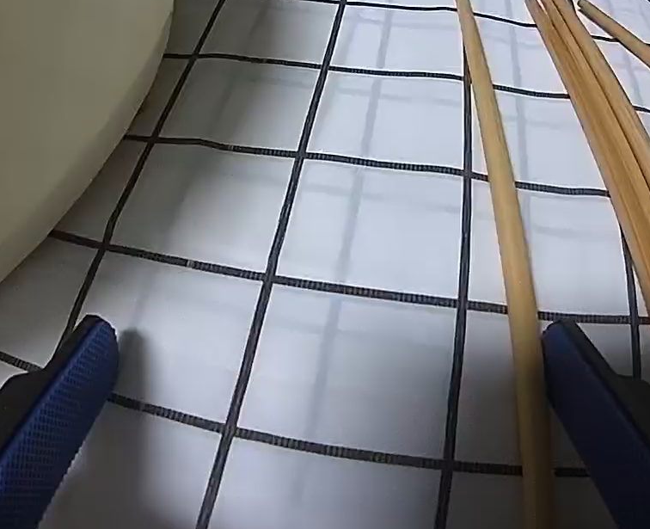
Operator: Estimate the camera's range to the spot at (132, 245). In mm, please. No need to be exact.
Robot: I'd say 135 mm.
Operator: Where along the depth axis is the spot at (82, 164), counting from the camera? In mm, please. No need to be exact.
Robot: Estimated at 124 mm.
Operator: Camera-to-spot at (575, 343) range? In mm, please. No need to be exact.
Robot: Around 100 mm.
